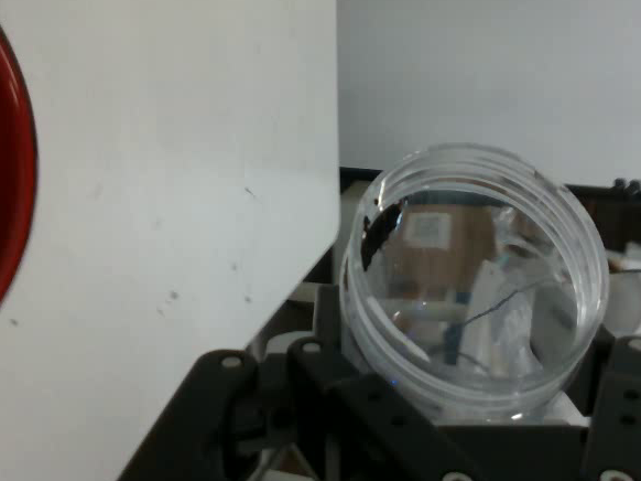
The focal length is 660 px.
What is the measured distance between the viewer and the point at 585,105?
106.2 cm

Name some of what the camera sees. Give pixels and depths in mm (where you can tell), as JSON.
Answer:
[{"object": "clear plastic jar", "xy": [475, 278]}, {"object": "red bowl", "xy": [1, 184], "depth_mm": 274}]

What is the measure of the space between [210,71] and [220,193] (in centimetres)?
10.0

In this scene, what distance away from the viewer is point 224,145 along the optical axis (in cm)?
55.7

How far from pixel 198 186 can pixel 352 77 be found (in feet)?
2.424

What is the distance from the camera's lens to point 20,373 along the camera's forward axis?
1.201ft

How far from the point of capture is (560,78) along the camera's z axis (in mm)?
1056

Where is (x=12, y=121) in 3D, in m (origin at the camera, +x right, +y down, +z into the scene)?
(-0.122, -0.047, 0.268)

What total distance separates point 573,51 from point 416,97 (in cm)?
26.7

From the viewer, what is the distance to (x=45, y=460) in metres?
0.392

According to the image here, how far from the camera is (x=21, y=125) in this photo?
0.269m

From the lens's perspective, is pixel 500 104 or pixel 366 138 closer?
pixel 500 104

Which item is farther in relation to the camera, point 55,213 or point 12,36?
point 55,213

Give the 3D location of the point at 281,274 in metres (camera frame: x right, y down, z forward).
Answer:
(-0.041, 0.036, 0.706)

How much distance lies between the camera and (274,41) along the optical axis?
633mm

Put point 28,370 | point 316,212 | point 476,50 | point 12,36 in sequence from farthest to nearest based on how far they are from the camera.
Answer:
point 476,50
point 316,212
point 28,370
point 12,36

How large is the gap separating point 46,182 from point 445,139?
2.998ft

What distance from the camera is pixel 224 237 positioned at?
0.574m
